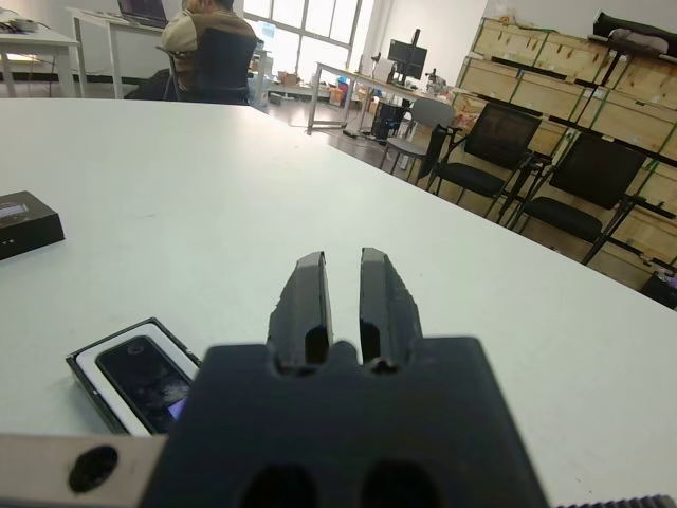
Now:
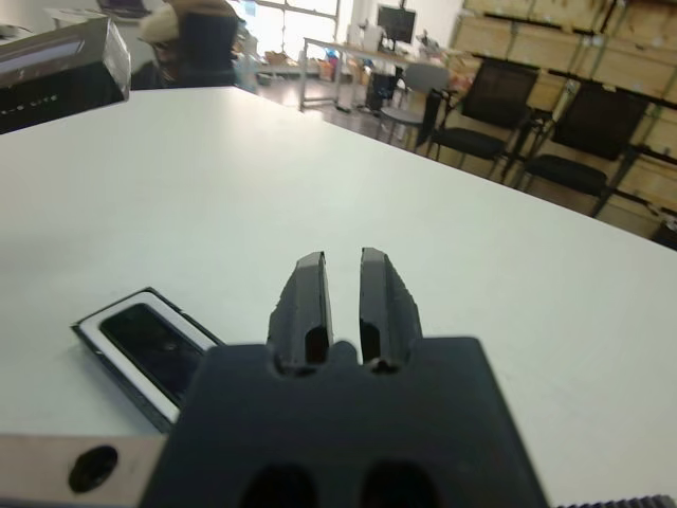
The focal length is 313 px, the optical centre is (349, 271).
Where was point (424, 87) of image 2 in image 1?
[430, 121]
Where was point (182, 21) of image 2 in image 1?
[201, 35]
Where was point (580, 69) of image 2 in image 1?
[580, 118]
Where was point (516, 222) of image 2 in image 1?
[522, 269]
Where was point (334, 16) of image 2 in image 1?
[348, 45]
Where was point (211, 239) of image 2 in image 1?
[218, 265]
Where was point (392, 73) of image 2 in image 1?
[400, 105]
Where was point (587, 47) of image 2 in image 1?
[588, 98]
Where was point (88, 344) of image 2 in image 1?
[83, 381]
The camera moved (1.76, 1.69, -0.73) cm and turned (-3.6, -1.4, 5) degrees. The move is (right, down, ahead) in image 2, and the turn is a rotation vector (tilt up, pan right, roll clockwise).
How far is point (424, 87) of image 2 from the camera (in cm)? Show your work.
Match in image 1: (430, 121)
Lens distortion: small
With the camera's turn undone = (430, 121) rotated by (3.6, 1.4, -5) degrees = (426, 88)
Parallax in x = 426 - 424 = 2 px, too small to triangulate
Depth ≈ 245.4 cm
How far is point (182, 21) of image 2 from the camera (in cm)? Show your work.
Match in image 1: (201, 35)
Lens distortion: small
With the camera's turn undone = (201, 35) rotated by (3.6, 1.4, -5) degrees = (182, 20)
Parallax in y = 20 - 21 = -1 px, too small to triangulate
Depth ≈ 180.9 cm
